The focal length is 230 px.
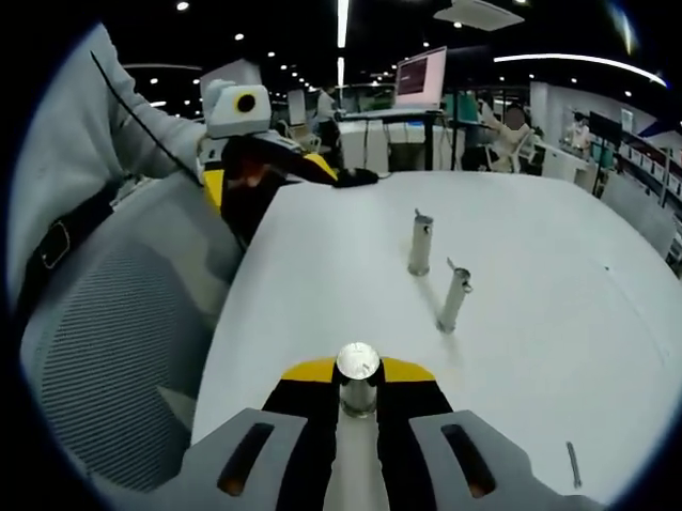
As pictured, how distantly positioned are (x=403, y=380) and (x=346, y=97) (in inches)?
229.84

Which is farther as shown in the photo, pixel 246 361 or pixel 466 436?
pixel 246 361

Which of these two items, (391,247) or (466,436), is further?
(391,247)

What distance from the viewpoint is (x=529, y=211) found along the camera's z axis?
345mm

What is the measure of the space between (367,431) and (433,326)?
107mm

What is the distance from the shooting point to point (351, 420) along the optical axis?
0.412 ft

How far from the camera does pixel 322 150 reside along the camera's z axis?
270.7 cm

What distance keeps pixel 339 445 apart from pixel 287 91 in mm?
6248

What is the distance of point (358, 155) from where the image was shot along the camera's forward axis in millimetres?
1888

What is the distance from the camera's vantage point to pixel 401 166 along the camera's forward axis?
7.029 feet

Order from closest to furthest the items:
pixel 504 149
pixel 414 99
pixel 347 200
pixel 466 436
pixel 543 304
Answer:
pixel 466 436 → pixel 543 304 → pixel 347 200 → pixel 414 99 → pixel 504 149

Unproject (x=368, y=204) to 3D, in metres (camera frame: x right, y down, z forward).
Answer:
(0.049, -0.093, 0.403)

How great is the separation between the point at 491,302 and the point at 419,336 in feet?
0.295

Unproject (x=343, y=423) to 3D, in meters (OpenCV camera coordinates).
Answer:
(0.000, 0.115, 0.124)

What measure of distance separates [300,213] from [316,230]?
81 mm

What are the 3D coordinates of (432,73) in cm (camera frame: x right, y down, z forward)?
(28.8, -59.9, 51.2)

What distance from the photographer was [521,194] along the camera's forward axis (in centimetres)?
41.8

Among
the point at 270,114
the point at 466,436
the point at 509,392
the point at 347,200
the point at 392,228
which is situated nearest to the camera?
the point at 466,436

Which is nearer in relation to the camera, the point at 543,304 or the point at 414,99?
the point at 543,304

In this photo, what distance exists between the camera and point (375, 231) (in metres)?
0.325

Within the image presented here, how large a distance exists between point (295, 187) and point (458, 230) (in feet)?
1.290

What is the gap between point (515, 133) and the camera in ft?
4.626

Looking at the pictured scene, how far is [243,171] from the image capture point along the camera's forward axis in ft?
0.835
